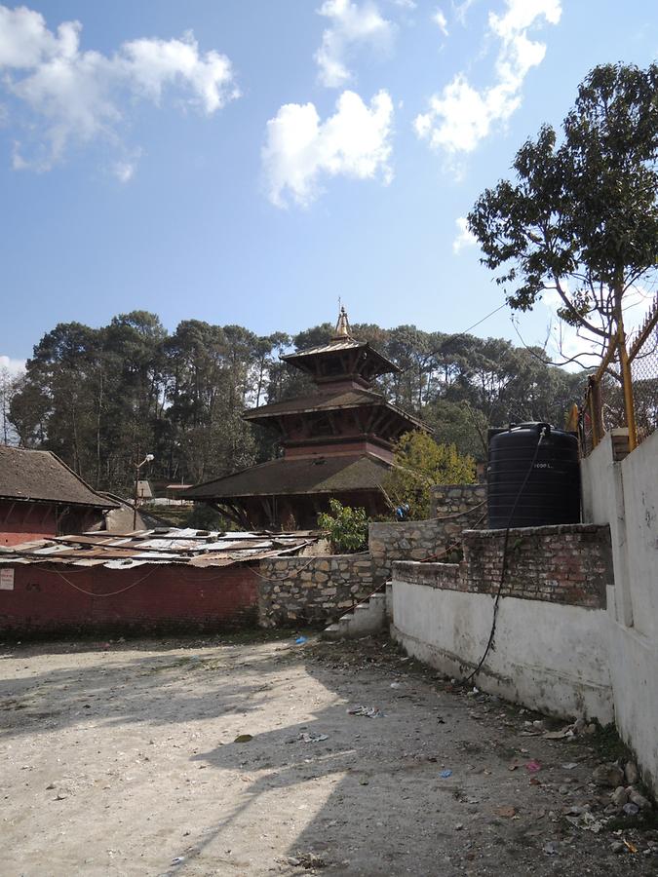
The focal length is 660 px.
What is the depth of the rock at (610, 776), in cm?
455.1
